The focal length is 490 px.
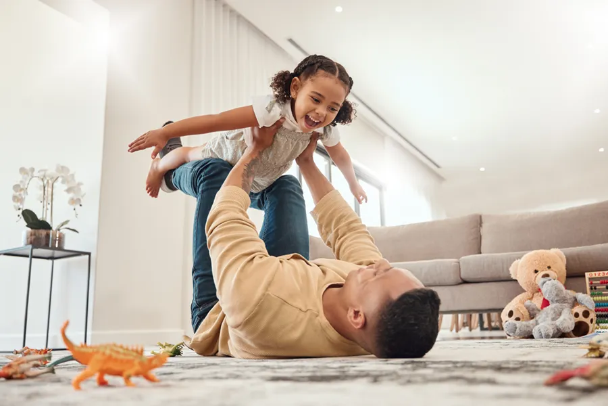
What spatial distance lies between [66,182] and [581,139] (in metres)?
6.99

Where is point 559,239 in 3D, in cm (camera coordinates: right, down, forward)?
(179, 26, 347)

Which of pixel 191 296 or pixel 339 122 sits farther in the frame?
pixel 191 296

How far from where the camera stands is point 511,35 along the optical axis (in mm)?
4684

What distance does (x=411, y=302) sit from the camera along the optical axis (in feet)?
2.82

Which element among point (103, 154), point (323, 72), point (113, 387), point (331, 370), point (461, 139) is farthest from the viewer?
point (461, 139)

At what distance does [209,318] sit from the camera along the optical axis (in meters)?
1.30

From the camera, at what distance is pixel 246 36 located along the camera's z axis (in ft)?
14.6

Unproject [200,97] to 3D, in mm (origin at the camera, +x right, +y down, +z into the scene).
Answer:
(-767, -787, 3678)

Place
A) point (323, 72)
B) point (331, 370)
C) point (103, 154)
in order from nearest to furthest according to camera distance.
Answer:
point (331, 370) < point (323, 72) < point (103, 154)

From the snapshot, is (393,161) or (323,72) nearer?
(323,72)

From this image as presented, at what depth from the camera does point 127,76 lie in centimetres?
317

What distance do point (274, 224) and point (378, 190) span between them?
5.85 m

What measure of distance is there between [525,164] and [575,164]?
82 centimetres

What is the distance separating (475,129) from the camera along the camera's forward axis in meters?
6.80

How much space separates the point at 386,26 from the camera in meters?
4.53

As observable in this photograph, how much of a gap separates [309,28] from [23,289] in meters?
3.17

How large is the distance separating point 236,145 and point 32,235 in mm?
1501

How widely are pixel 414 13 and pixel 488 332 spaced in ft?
9.38

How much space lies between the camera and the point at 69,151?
309 cm

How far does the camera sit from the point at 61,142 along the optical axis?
3.14 meters

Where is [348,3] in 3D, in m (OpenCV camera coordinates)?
(0.38, -1.69, 4.19)

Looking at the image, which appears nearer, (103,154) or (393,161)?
(103,154)
